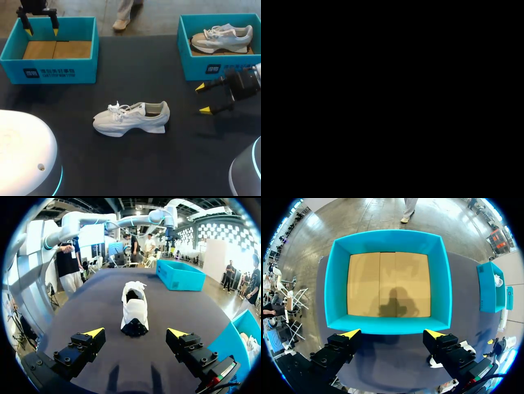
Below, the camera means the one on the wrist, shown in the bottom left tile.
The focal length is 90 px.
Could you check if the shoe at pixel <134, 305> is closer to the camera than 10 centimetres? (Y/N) N
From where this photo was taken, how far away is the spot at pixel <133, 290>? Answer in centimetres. 28.9 centimetres
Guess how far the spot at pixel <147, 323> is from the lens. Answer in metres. 0.287 metres
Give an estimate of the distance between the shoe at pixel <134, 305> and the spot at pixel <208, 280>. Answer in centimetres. 495.2 centimetres
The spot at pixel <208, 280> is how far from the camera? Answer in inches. 128.3 inches
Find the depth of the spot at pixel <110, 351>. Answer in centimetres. 20.6 centimetres
